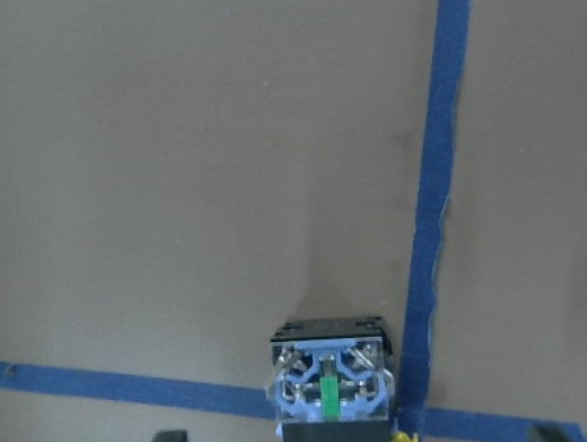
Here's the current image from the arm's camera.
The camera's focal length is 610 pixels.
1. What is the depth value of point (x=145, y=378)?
206 mm
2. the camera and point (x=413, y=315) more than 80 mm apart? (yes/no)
yes
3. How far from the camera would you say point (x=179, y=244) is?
201 mm
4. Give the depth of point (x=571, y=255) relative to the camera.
185 mm
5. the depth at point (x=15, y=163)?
205 mm
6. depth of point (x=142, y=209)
201 mm
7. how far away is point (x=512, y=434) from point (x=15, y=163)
185 mm
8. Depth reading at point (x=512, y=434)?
192 mm
